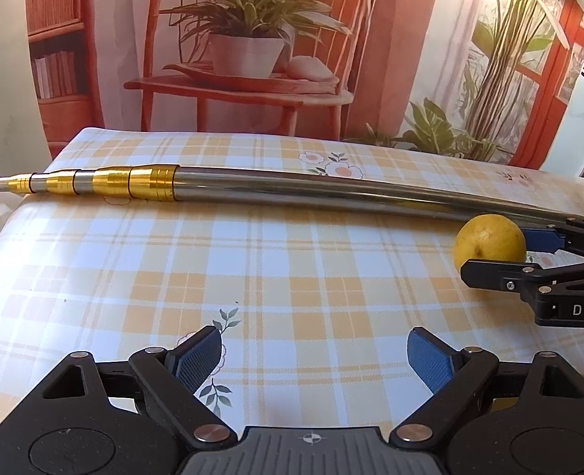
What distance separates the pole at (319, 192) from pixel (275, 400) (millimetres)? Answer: Just about 165 millimetres.
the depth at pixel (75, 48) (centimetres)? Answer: I'd say 53.4 centimetres.
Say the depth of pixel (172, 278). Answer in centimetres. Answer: Somewhere near 22.3 centimetres.
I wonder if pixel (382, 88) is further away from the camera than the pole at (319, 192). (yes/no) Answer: yes
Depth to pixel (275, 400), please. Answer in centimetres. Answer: Pixel (275, 400) sits about 17.0 centimetres away.
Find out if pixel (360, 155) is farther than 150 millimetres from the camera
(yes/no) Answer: yes
